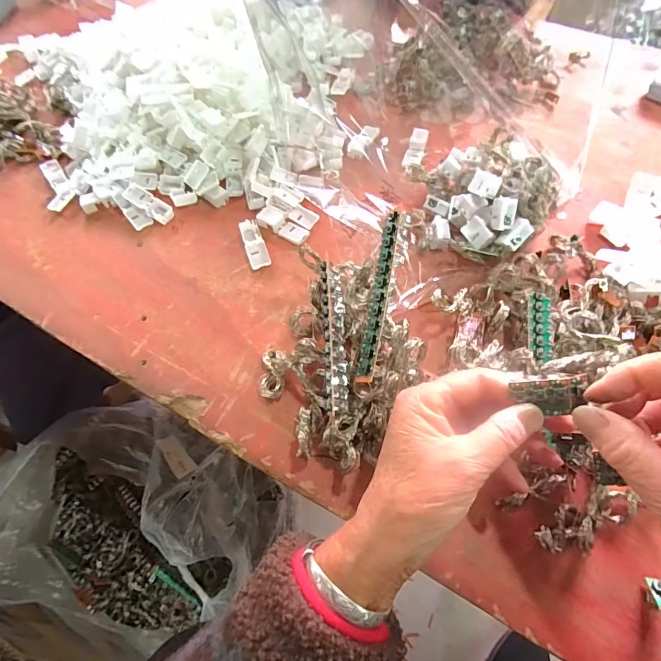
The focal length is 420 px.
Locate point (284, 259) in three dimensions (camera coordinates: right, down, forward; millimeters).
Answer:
(-45, -69, 409)

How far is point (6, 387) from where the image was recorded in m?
0.691

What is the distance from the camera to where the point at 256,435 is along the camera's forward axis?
0.321 m

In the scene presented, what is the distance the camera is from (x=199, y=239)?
1.426 ft

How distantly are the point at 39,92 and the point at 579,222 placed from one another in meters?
0.716

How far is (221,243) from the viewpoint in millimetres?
427

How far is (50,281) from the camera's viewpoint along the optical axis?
0.417m

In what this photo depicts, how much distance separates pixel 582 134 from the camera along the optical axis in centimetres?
46.7

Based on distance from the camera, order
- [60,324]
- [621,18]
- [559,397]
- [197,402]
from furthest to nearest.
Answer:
[621,18], [60,324], [197,402], [559,397]

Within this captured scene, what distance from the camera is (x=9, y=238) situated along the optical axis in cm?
45.8

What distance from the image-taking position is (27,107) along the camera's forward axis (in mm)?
564

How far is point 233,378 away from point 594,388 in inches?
10.08

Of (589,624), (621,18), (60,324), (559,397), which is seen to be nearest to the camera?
(559,397)

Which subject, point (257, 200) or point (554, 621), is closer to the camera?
point (554, 621)

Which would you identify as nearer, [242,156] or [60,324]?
[60,324]

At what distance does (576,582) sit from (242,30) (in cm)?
67.7

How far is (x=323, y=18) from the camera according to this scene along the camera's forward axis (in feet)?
2.057

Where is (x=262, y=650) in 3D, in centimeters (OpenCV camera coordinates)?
(-3.4, 16.3, 20.9)

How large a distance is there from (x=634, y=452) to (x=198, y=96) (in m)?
0.526

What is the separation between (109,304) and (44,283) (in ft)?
0.260

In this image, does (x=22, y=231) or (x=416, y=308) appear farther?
(x=22, y=231)

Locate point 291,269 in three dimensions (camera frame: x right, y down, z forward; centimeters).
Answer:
(-3.8, -5.9, 40.3)

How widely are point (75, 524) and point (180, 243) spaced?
1.947ft
